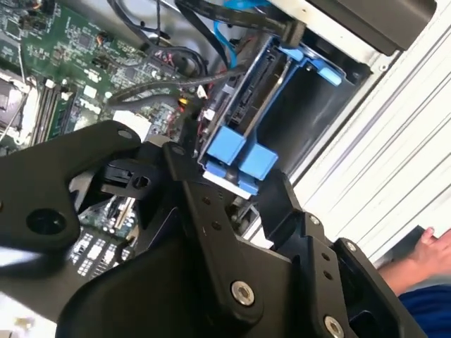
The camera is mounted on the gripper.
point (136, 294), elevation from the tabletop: 31.9 cm.
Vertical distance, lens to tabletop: 36.0 cm.
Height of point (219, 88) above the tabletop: 9.8 cm.
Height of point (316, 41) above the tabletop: 16.1 cm.
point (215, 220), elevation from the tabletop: 29.2 cm.
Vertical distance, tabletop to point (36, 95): 3.6 cm.
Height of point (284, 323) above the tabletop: 31.2 cm.
